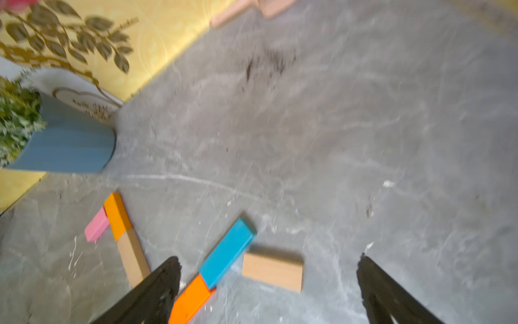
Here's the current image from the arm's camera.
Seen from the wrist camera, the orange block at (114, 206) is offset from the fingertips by 0.289 metres left.
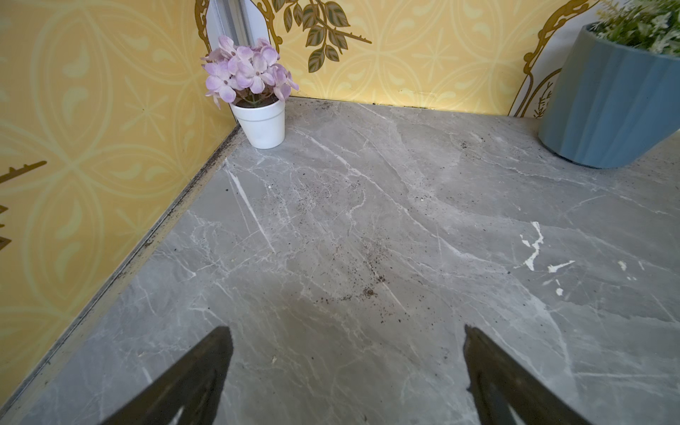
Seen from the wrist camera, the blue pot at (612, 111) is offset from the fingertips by 0.285 metres right.
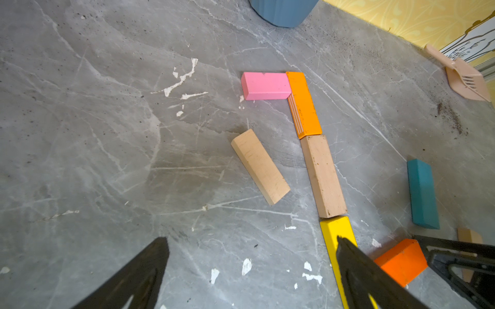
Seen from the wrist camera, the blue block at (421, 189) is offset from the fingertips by 0.245 metres right.
